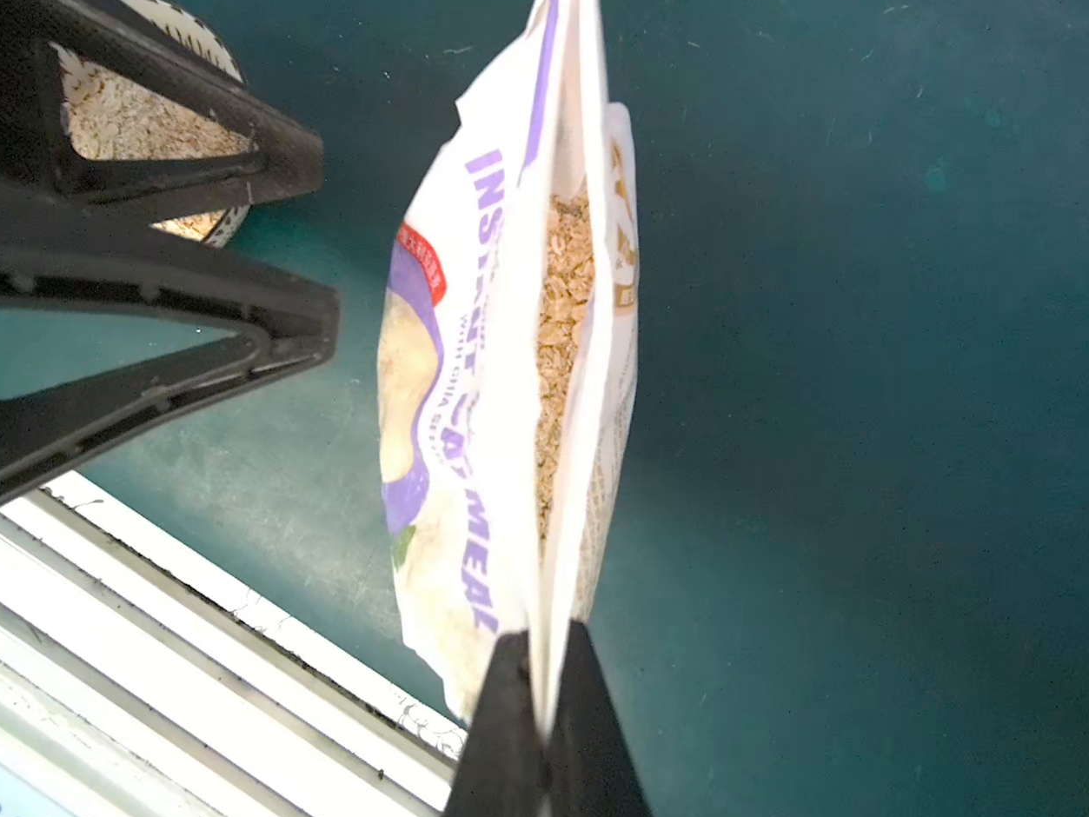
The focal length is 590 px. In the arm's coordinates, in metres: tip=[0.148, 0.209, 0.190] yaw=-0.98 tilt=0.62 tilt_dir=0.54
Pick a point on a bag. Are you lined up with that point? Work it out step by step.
Bag: at (493, 536)
Where the gripper would land, going straight down: (506, 526)
Error right in the image ≈ -0.005 m
Error up in the image ≈ 0.020 m
Image right, in the arm's axes = (cos(yaw), sin(yaw)) = (cos(-0.98), sin(-0.98)) = (0.557, -0.830)
Image up, in the arm's axes = (-sin(yaw), cos(yaw)) = (0.830, 0.557)
Move = error right × image right + error up × image up = -0.005 × (0.557, -0.830) + 0.020 × (0.830, 0.557) = (0.014, 0.015) m
New position = tip + move = (0.148, 0.209) + (0.014, 0.015) = (0.162, 0.224) m
Length of the move = √(0.014² + 0.015²) = 0.021 m
Lined up (within 0.02 m)? 0.021 ≥ 0.02, so no
